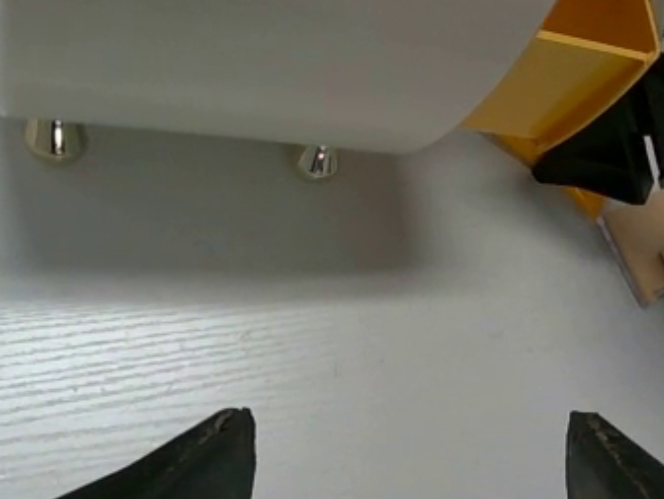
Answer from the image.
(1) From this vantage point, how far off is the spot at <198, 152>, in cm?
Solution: 40.5
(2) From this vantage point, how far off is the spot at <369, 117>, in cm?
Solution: 30.7
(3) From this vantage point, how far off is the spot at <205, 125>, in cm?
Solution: 30.7
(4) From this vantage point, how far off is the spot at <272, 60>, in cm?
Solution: 26.3
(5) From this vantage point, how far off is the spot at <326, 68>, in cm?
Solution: 27.0
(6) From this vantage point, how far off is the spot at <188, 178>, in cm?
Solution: 39.8
